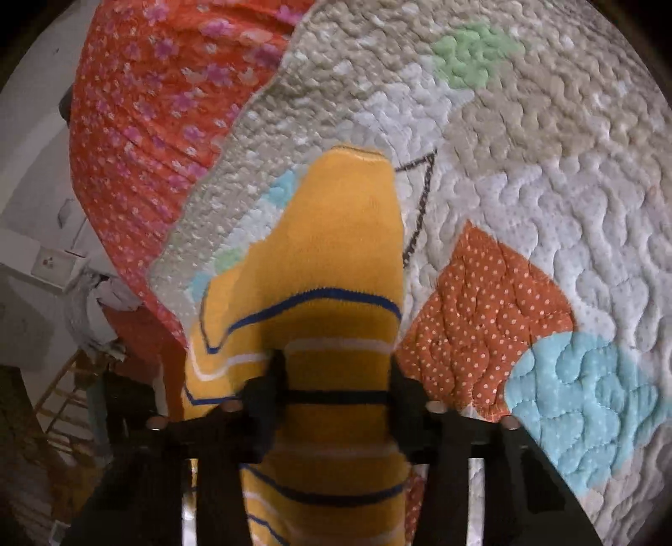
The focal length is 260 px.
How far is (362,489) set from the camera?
7.9cm

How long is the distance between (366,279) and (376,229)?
0.089ft

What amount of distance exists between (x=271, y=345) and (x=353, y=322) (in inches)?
1.64

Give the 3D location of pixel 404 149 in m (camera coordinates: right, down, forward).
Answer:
(0.061, -0.117, 0.188)

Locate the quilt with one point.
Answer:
[546, 189]

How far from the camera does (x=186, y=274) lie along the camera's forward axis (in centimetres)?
47.3

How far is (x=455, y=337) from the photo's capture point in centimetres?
12.5

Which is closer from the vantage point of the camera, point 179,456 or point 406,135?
point 179,456

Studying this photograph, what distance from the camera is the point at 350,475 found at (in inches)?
3.22

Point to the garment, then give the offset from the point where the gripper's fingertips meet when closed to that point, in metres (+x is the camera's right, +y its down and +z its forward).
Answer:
(336, 261), offset (0.001, -0.049, -0.013)

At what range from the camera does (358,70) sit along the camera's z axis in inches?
6.79

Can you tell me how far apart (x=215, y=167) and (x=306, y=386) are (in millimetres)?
313

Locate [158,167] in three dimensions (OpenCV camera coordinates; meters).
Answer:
(-0.273, -0.190, 0.305)

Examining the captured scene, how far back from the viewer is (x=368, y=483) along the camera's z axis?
8.1 centimetres

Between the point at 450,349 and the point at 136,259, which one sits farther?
the point at 136,259

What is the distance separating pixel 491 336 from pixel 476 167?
0.108 m

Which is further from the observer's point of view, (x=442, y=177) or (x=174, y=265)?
(x=174, y=265)

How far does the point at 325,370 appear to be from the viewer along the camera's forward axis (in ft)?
0.329

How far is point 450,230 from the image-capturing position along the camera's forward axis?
14.1cm
